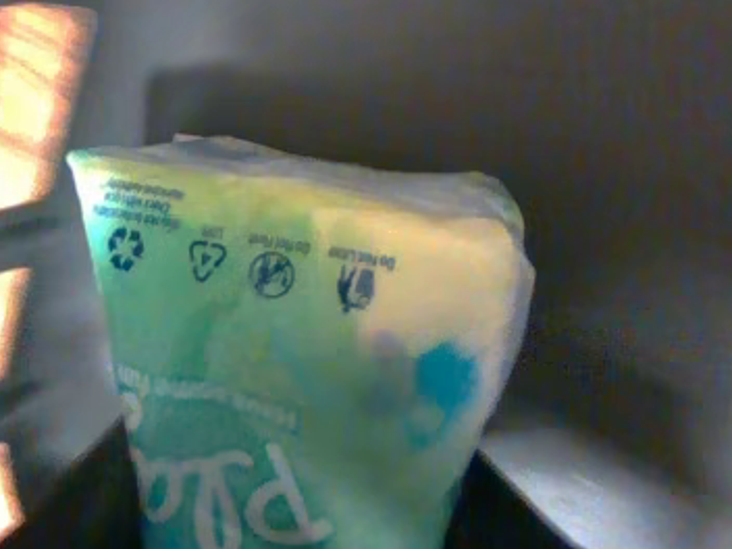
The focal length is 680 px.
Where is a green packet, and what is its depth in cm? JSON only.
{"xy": [292, 348], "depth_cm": 6.6}
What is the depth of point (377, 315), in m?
0.064
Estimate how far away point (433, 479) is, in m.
0.066
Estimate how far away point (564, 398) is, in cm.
9.1
